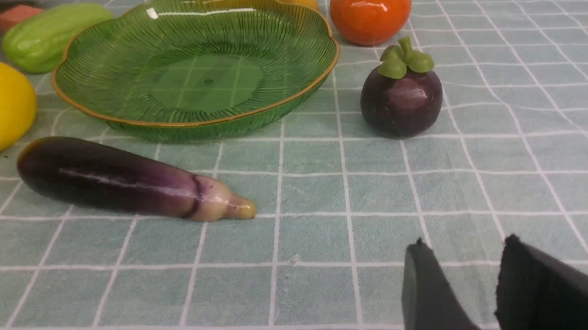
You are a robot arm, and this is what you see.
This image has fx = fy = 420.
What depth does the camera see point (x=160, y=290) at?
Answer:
Depth: 0.25 m.
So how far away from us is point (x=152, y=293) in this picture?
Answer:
0.24 m from the camera.
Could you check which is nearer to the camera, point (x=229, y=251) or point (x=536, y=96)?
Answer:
I'd say point (x=229, y=251).
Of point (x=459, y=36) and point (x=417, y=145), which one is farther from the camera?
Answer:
I'd go with point (x=459, y=36).
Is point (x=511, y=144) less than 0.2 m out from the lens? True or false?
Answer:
false
